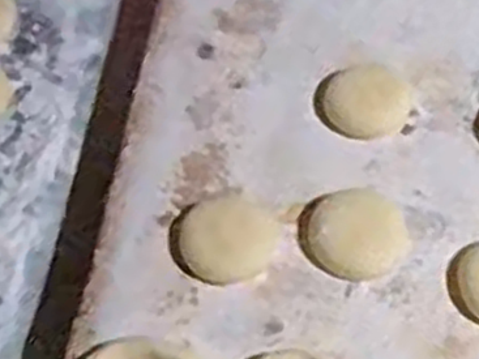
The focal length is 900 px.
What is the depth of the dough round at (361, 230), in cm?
55.3
